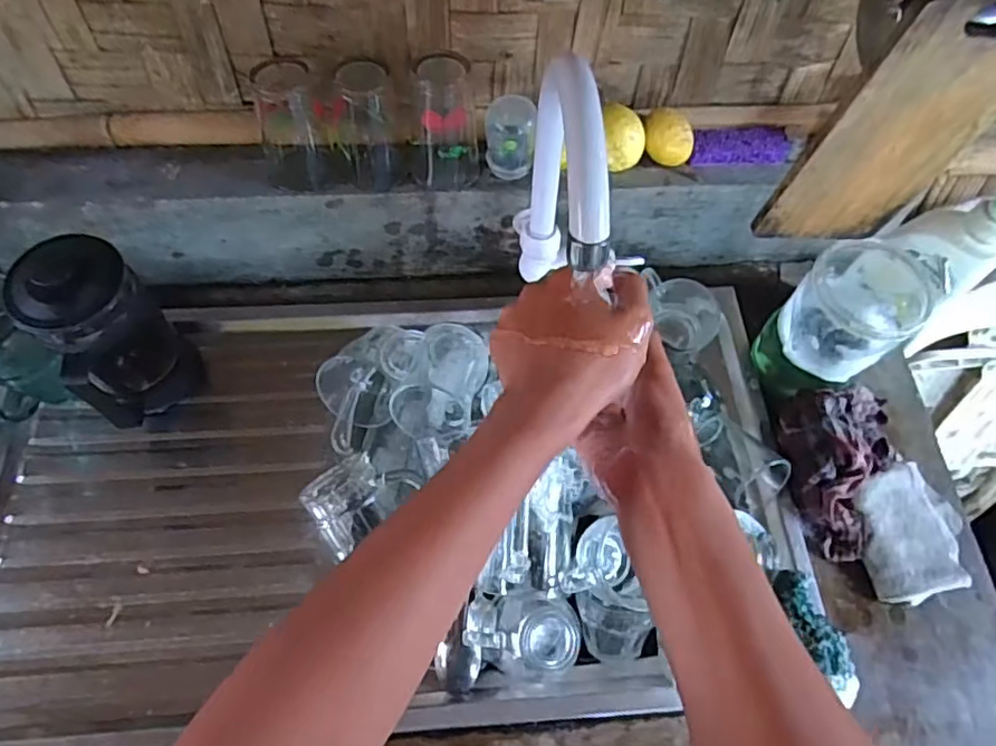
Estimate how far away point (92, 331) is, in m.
0.518
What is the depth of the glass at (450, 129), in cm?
57.3
